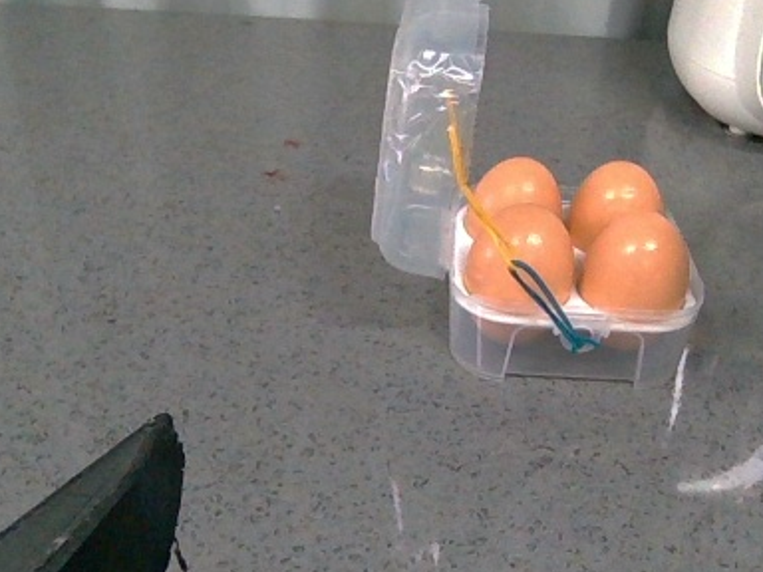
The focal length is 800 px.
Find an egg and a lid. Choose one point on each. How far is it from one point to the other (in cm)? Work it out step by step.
Egg: at (636, 257), depth ≈ 30.1 cm
Lid: at (442, 38), depth ≈ 26.1 cm
Gap in the image plane ≈ 10.3 cm
Depth gap = 30.1 - 26.1 = 4.0 cm
Distance = sqrt(gap in the image plane^2 + depth gap^2) = sqrt(10.3^2 + 4.0^2) = 11.0 cm
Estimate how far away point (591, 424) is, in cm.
30.0
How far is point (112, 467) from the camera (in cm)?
8.7
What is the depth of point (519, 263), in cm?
29.2
